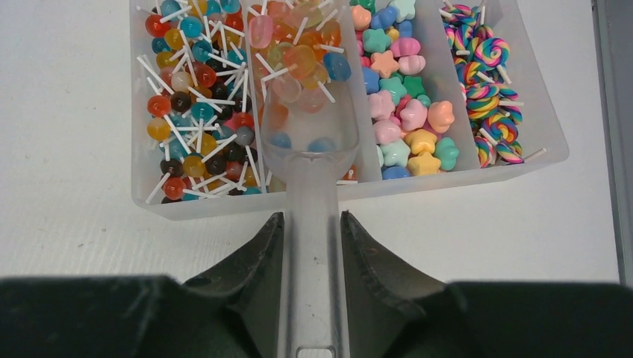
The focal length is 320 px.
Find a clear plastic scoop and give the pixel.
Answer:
(310, 142)

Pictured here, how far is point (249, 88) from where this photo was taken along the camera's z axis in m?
0.225

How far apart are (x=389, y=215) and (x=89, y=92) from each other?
25.3 centimetres

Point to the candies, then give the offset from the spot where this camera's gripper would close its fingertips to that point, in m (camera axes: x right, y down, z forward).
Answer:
[194,98], offset (-0.083, -0.076, 0.072)

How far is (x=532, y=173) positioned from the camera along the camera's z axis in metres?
0.283

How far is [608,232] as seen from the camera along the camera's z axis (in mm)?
280

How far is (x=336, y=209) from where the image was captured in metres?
0.148

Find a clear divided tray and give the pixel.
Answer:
(225, 205)

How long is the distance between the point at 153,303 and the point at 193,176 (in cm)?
18.9

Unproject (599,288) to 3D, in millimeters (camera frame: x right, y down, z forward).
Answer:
(30, 11, 34)

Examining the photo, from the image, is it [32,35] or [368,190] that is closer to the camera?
[368,190]

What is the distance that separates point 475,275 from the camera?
252 millimetres

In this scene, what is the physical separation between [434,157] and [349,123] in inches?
3.07

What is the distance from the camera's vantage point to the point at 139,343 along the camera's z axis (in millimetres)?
30

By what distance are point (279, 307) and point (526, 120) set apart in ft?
0.818

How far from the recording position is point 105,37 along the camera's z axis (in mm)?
261

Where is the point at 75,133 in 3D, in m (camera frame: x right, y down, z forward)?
(-0.180, -0.036, 0.239)

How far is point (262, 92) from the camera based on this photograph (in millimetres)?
215

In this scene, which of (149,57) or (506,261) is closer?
(149,57)

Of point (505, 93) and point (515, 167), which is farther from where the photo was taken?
point (505, 93)
